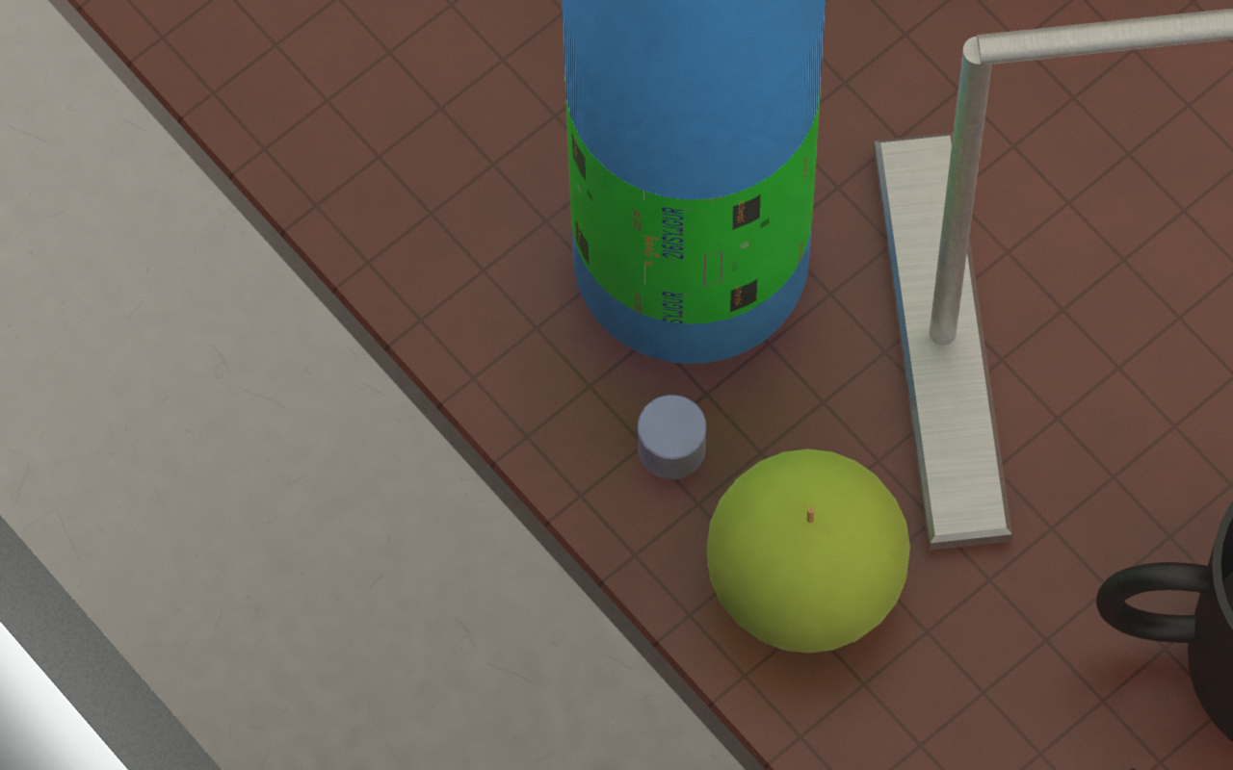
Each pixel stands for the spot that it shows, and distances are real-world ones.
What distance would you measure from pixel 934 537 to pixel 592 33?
276 millimetres

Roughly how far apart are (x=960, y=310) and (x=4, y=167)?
102.1 centimetres

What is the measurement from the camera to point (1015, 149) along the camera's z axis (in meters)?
2.03

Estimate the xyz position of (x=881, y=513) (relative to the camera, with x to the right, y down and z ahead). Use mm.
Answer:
(94, 45, 1918)

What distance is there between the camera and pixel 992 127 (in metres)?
2.03

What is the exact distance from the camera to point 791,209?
1908mm

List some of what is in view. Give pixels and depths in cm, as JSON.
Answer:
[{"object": "mug", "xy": [1191, 629], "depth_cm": 193.3}]

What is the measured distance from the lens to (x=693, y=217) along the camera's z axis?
73.65 inches

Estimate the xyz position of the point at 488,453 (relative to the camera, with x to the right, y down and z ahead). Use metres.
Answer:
(-0.047, 0.025, 1.989)

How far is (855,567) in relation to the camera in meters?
1.91

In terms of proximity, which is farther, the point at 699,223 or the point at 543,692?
the point at 543,692

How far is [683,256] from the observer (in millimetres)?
1904

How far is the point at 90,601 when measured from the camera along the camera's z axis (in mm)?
2816

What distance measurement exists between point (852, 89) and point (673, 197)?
0.663 ft

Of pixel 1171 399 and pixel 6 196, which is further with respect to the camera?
pixel 6 196

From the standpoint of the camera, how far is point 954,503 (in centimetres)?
196.8

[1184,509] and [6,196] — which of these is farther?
[6,196]

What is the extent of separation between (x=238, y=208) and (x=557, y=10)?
14.2 cm
